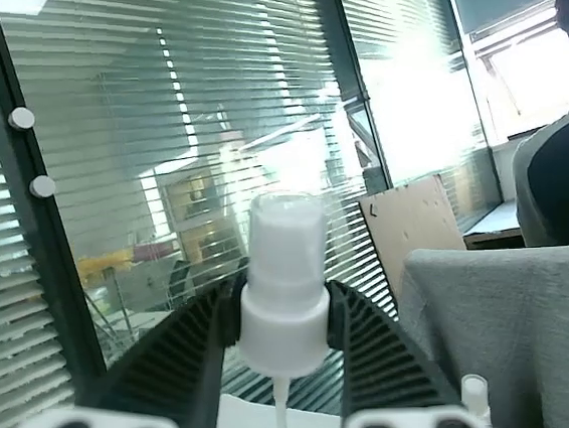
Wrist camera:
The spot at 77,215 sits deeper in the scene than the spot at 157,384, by 0.677 meters.
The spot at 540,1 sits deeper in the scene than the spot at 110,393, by 2.028 meters.
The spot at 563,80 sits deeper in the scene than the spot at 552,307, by 1.684 meters.
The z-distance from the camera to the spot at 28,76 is 0.754 meters.
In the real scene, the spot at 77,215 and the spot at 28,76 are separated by 0.240 meters, point to point.
